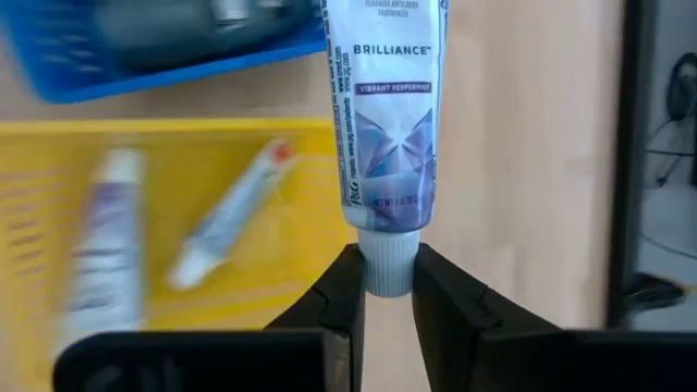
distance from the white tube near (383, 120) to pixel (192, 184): 0.159 metres.
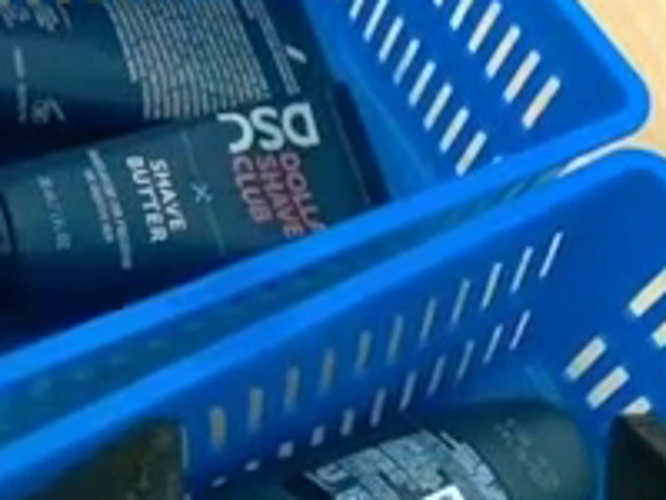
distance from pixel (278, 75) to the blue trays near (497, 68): 0.050 metres.
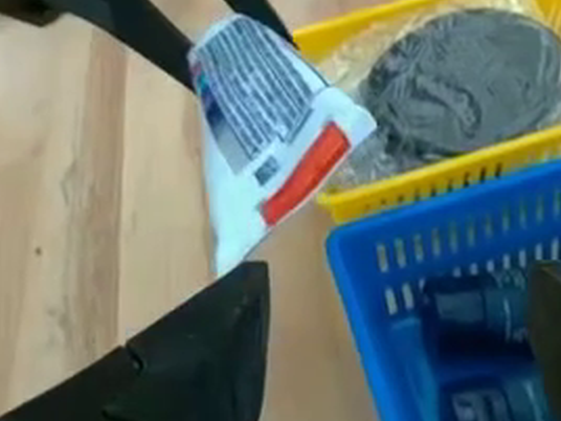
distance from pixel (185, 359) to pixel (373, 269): 0.184 metres.
